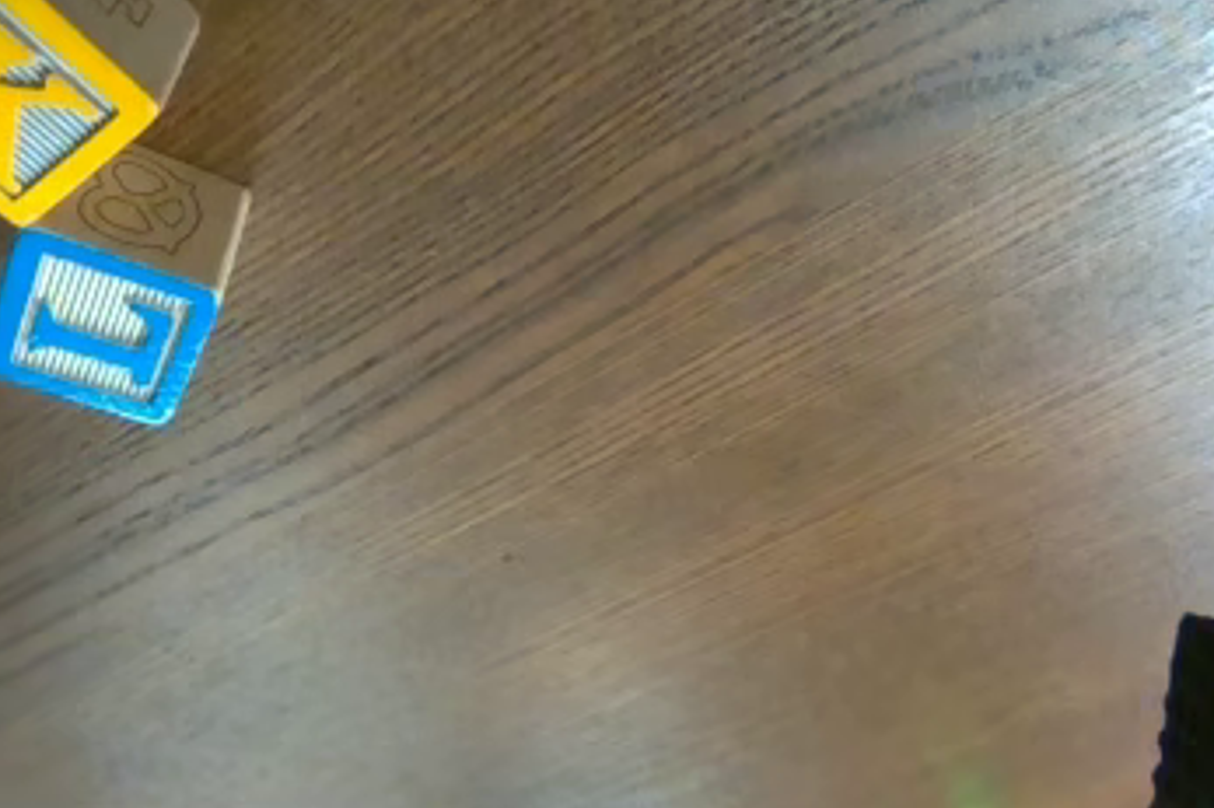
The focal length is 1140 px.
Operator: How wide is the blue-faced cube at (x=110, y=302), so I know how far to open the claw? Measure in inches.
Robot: Something like 1.1in.
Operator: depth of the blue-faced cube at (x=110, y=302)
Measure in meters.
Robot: Close to 0.167m.
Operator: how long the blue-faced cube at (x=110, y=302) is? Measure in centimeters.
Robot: Around 4.1cm long.
